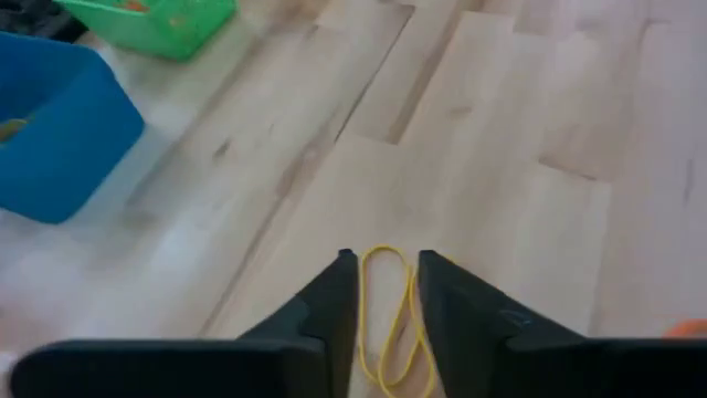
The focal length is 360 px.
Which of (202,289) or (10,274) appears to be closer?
(202,289)

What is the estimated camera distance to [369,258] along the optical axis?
210 millimetres

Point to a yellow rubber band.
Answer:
(386, 321)

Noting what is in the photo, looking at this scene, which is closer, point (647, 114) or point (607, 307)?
point (607, 307)

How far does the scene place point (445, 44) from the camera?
0.960 feet

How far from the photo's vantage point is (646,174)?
0.679 feet

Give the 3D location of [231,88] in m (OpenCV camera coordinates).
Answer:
(-0.109, -0.099, 0.310)

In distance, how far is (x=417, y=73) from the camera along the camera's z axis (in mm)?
281

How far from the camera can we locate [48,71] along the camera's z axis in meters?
0.309

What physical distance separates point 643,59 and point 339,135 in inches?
8.74

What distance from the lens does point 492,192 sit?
218mm

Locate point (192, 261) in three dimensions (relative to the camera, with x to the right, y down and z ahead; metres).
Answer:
(-0.105, 0.038, 0.229)

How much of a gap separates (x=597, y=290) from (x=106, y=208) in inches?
12.74

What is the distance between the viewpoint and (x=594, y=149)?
0.221 metres

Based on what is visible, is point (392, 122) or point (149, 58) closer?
point (392, 122)

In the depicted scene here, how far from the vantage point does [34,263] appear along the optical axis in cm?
25.0

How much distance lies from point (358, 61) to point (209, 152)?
142mm

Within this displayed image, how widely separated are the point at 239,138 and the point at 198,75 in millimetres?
101
